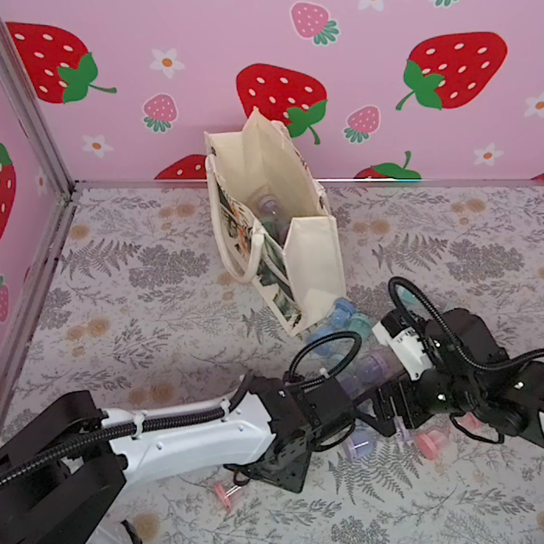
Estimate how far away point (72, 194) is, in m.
1.250
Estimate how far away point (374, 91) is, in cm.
110.5
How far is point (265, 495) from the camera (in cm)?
83.8
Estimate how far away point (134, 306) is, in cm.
104.5
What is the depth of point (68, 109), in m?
1.124
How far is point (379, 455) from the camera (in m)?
0.871
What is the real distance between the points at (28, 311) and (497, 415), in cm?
87.6
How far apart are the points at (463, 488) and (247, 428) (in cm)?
44.1
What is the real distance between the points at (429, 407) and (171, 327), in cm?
49.6
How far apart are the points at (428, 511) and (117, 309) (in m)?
0.623
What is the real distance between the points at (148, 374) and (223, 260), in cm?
22.7
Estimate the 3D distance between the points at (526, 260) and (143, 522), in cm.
81.1
